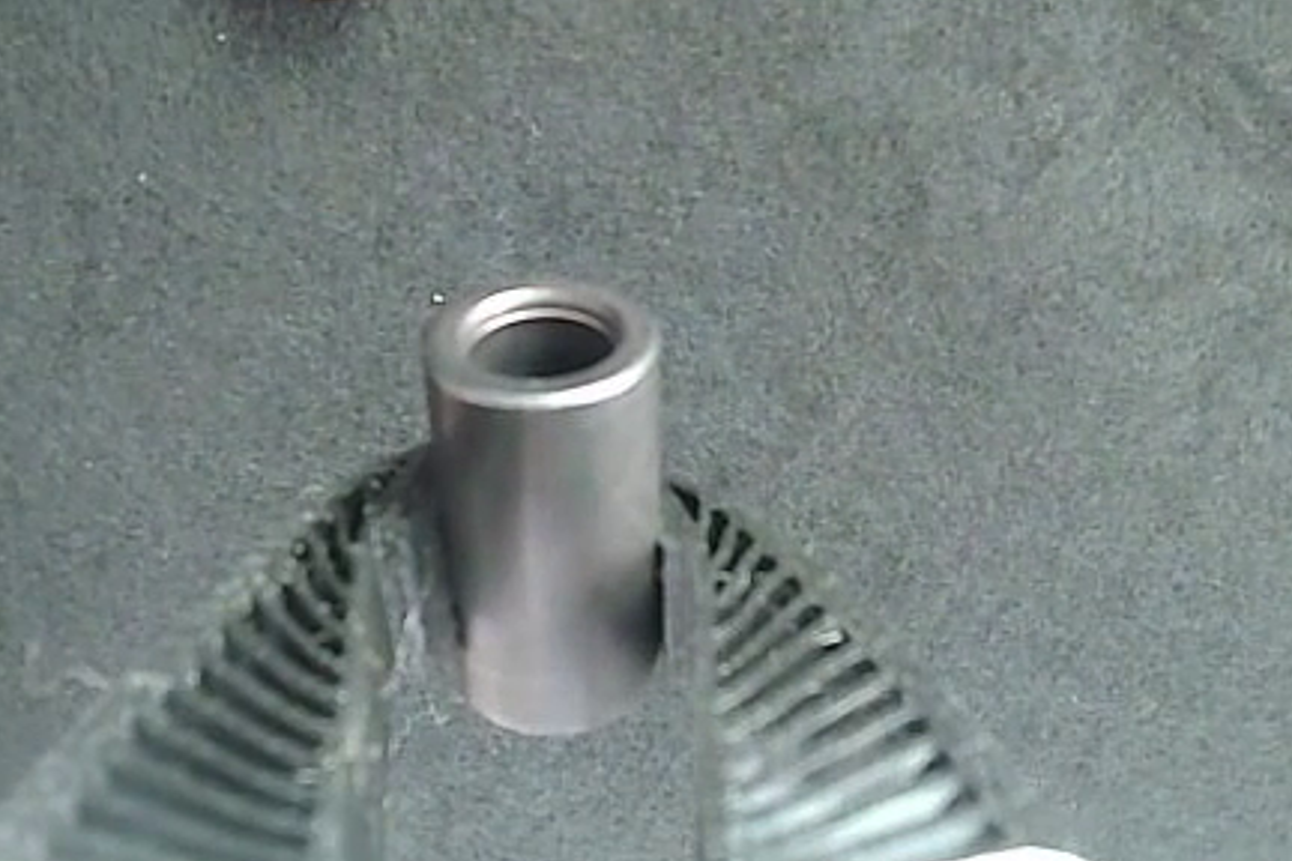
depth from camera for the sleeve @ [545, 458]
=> roughly 105 mm
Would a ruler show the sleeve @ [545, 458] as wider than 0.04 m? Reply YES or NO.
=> NO
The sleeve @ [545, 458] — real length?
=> roughly 41 mm
